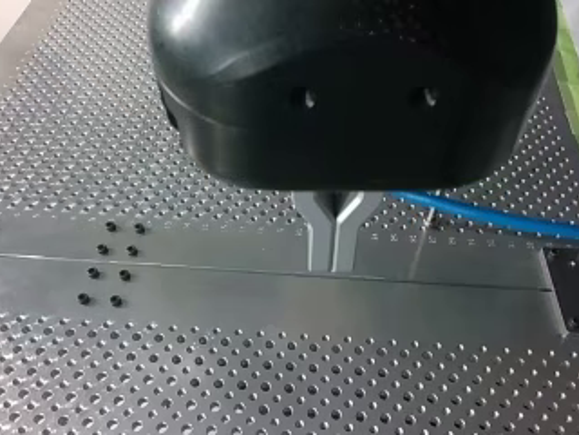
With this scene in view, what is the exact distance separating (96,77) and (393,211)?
44.7 cm

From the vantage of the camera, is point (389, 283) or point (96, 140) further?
point (96, 140)

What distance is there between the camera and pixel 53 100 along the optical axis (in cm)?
72.1

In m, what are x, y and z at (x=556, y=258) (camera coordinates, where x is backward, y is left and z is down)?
(-0.553, -0.268, 0.041)

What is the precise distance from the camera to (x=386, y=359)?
18.92 inches

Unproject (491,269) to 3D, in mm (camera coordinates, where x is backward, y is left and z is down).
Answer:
(-549, -202, 52)

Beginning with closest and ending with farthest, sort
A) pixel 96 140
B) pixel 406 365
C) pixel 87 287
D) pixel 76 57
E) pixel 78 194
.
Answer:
pixel 406 365 → pixel 87 287 → pixel 78 194 → pixel 96 140 → pixel 76 57

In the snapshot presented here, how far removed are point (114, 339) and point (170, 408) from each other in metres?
0.087

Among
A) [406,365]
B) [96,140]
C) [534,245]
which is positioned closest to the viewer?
[406,365]

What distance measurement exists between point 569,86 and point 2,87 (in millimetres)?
760

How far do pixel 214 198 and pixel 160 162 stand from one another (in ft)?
0.294

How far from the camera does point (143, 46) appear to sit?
81.0cm

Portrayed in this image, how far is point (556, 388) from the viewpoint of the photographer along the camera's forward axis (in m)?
0.465

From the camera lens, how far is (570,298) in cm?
52.2

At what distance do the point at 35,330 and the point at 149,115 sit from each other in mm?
316

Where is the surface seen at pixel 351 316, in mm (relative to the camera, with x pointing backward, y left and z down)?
(-511, -58, 92)

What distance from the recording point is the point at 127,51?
2.621 ft

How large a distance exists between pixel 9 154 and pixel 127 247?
21.5 centimetres

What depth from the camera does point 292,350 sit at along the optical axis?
1.592 ft

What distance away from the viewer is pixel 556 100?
736 mm

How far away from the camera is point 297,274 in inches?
21.32

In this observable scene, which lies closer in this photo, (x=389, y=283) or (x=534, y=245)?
(x=389, y=283)

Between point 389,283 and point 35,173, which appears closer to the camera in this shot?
point 389,283
